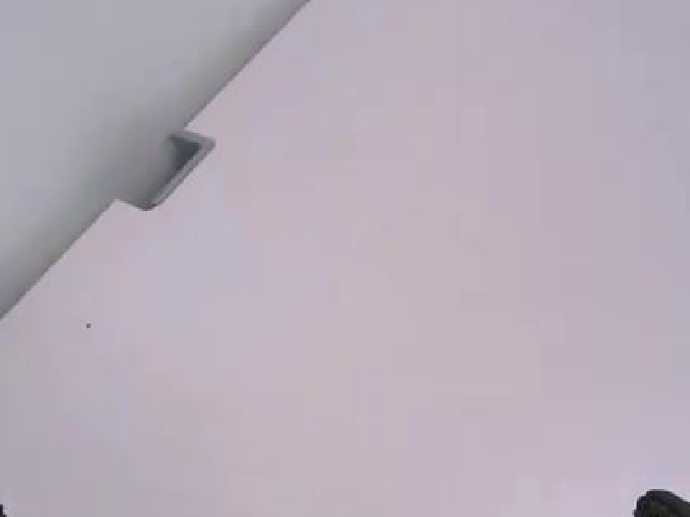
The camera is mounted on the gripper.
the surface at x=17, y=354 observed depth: 339 millimeters
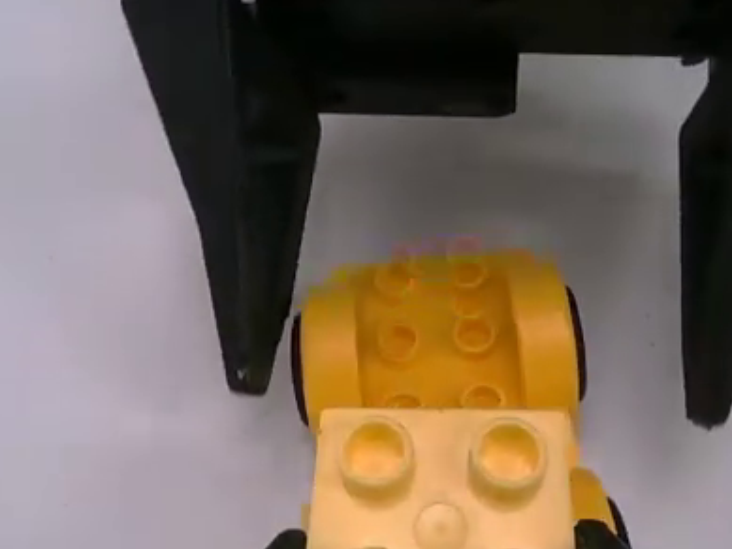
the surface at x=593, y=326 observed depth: 177 millimeters
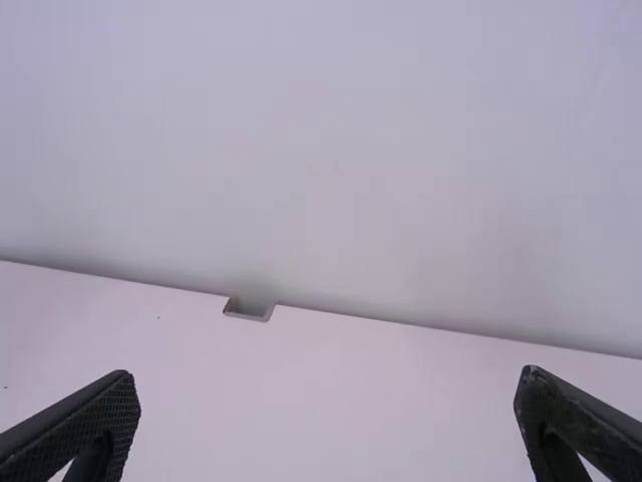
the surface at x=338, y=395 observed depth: 419 millimeters
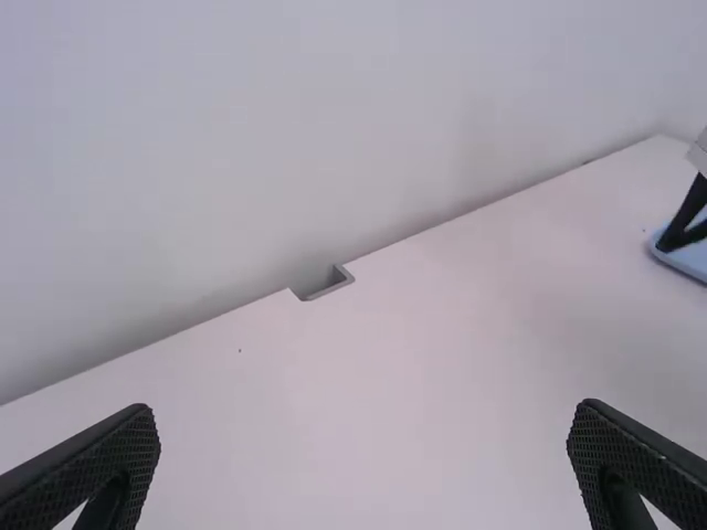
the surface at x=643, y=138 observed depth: 838 millimeters
